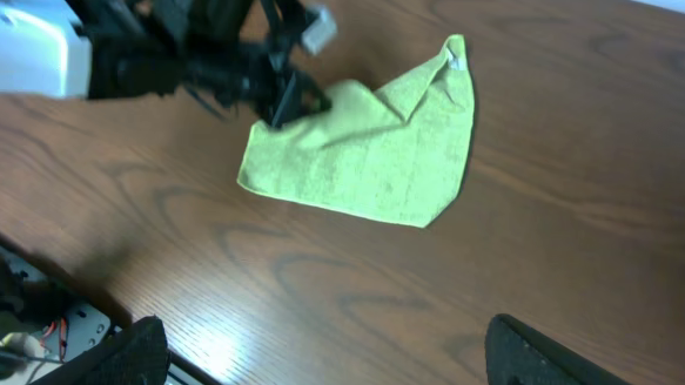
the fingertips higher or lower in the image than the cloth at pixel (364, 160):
lower
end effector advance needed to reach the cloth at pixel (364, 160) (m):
0.43
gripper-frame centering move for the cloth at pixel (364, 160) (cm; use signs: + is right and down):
6, 9
